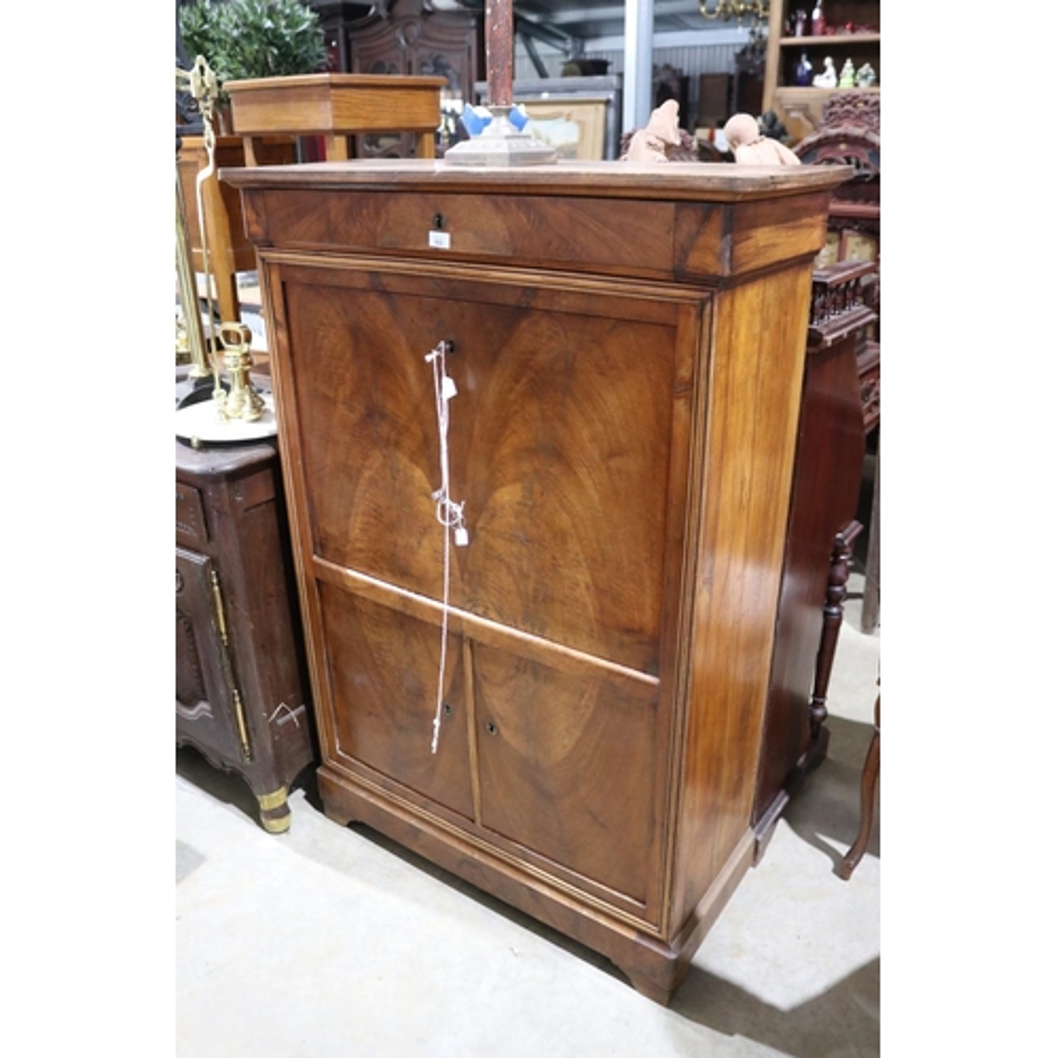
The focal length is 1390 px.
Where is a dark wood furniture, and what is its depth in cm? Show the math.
Location: (553, 511)
Edge pixels: (502, 174), (635, 987)
Apparent size = sqrt((635 - 502)**2 + (987 - 174)**2) = 824 px
Physical size ~ 140.4 cm
Distance from the camera = focal length * physical size / apparent size = 1390 * 140.4 / 824 = 236.8 cm
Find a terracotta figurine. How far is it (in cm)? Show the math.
Location: (756, 144)
Edge pixels: (724, 125), (798, 163)
Apparent size = sqrt((798 - 724)**2 + (163 - 125)**2) = 83 px
Physical size ~ 18.4 cm
Distance from the camera = focal length * physical size / apparent size = 1390 * 18.4 / 83 = 308.1 cm
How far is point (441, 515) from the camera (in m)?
2.452
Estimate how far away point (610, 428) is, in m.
2.192
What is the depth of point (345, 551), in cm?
264.9
